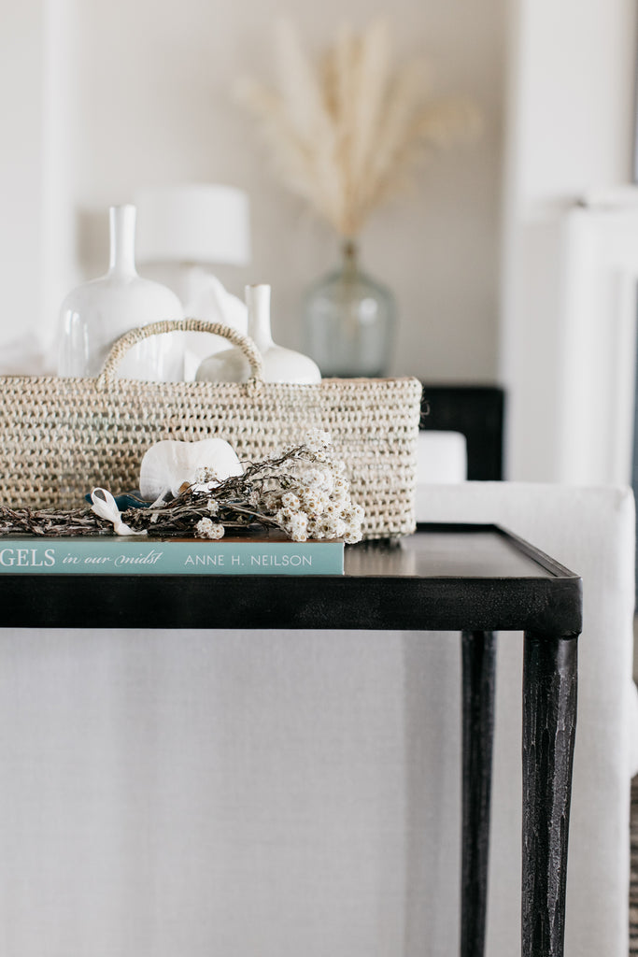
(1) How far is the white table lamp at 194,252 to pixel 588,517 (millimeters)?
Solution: The distance is about 2179 mm.
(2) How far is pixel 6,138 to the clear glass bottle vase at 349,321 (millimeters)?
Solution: The distance is about 1195 mm.
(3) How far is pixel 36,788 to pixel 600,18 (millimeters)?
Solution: The distance is about 2846 mm.
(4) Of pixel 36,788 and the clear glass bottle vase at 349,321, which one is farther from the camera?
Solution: The clear glass bottle vase at 349,321 is the more distant one.
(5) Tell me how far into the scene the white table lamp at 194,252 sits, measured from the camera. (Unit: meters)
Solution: The white table lamp at 194,252 sits about 4.259 m away.
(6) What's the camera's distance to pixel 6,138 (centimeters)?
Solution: Around 434.7 cm.
